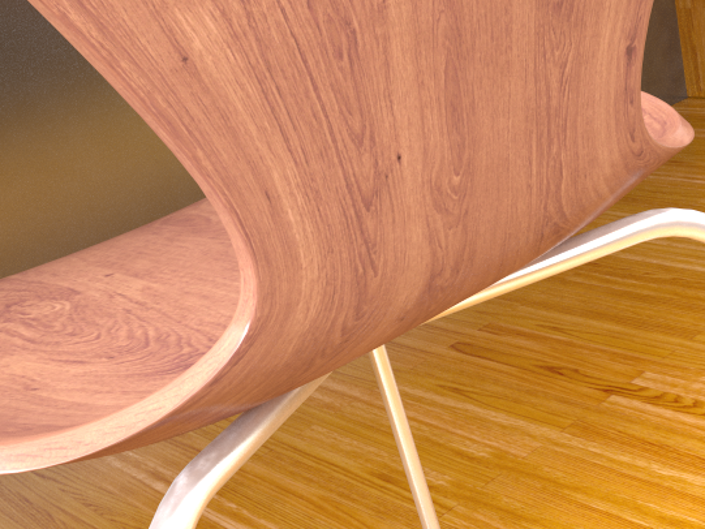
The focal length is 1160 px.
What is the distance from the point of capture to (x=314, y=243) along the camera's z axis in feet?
1.10

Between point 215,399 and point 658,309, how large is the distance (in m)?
1.00

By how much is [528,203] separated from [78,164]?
3.40ft

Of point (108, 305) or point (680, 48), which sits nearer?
point (108, 305)

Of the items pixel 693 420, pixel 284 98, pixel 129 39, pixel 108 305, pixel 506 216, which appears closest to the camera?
pixel 129 39

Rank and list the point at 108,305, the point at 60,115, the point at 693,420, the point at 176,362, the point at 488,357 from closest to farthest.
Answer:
the point at 176,362
the point at 108,305
the point at 693,420
the point at 488,357
the point at 60,115

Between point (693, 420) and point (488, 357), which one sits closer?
point (693, 420)

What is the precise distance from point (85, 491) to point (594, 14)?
889 mm

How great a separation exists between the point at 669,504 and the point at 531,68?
63 cm

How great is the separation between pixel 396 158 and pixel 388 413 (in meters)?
0.46

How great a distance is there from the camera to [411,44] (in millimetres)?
336

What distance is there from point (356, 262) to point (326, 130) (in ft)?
0.14

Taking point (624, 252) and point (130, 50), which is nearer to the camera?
point (130, 50)

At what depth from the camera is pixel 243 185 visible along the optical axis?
12.4 inches

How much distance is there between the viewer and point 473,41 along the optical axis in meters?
0.35

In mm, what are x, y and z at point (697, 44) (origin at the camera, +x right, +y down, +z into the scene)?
(624, -396, 2034)

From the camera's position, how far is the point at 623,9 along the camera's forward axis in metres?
0.40

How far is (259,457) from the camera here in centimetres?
114

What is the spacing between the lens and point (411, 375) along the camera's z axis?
1.24m

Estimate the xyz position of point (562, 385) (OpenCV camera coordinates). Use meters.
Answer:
(0.21, 0.12, 1.15)

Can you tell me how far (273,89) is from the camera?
31 cm

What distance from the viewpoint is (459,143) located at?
36cm

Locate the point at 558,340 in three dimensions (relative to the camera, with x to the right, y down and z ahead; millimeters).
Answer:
(222, 82, 1242)
